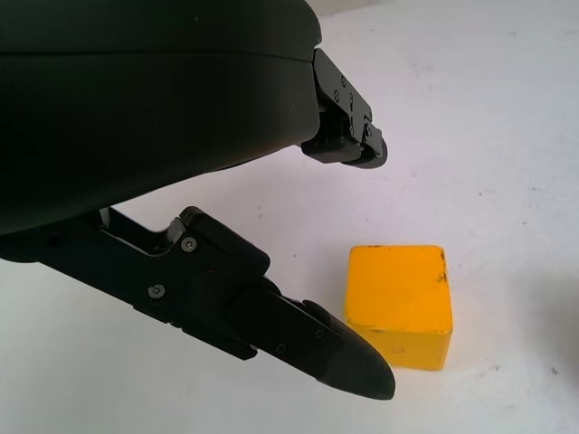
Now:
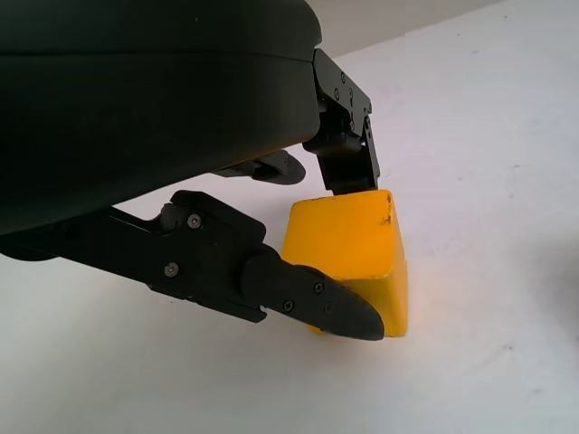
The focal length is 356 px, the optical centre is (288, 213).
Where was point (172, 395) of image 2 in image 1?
[217, 371]
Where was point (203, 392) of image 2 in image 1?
[243, 373]
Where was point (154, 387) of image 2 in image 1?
[201, 361]
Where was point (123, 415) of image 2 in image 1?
[177, 381]
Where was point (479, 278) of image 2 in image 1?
[479, 312]
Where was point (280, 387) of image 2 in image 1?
[306, 379]
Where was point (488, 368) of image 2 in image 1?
[472, 391]
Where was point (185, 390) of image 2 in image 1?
[227, 368]
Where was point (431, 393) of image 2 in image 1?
[425, 404]
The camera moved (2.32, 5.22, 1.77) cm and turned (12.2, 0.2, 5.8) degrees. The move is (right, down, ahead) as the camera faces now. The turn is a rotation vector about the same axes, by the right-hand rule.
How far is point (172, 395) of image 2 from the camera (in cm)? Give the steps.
Same point in image 1: (217, 371)
Lens distortion: small
Without the rotation = (217, 371) rotated by (-12.2, -0.2, -5.8) degrees = (229, 481)
Parallax in y = 481 - 395 = 86 px
Pixels from centre = 481 - 213 = 268 px
Depth = (focal length × move down - pixels from centre × move ahead) / parallax = (356 × 5.22 - 268 × 1.77) / 86 = (1858.32 - 474.36) / 86 = 1383.96 / 86 = 16.1 cm
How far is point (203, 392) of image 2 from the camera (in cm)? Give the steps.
Same point in image 1: (243, 373)
Lens distortion: small
Without the rotation = (243, 373) rotated by (-12.2, -0.2, -5.8) degrees = (258, 480)
Parallax in y = 480 - 392 = 88 px
Pixels from centre = 480 - 213 = 267 px
Depth = (focal length × move down - pixels from centre × move ahead) / parallax = (356 × 5.22 - 267 × 1.77) / 88 = (1858.32 - 472.59) / 88 = 1385.73 / 88 = 15.7 cm
